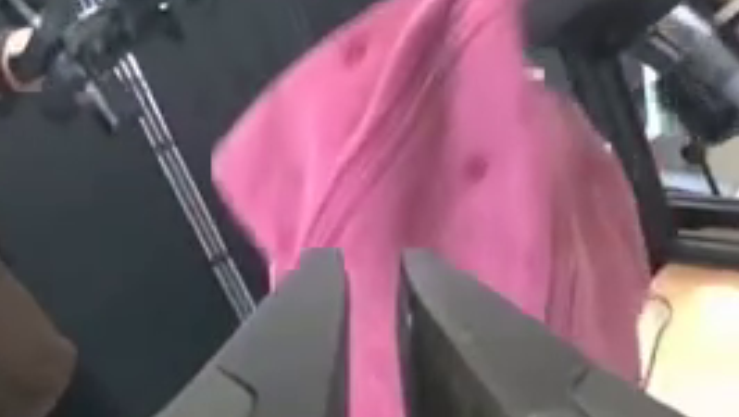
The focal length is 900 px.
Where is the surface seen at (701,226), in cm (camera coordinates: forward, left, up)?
(78.1, -27.4, -1.3)

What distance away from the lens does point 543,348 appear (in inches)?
3.13

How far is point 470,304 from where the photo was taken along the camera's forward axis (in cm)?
8.9

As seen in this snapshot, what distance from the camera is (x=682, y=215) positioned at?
791mm

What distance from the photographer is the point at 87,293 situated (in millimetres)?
2411

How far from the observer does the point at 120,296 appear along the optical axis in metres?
2.469

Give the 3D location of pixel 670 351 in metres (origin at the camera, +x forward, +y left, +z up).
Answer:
(0.675, -0.213, -0.101)

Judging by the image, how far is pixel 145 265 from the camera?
251.1 centimetres

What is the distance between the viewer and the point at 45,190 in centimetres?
232.3

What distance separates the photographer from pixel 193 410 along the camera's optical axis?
0.211 feet

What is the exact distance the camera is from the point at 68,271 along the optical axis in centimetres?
237.3
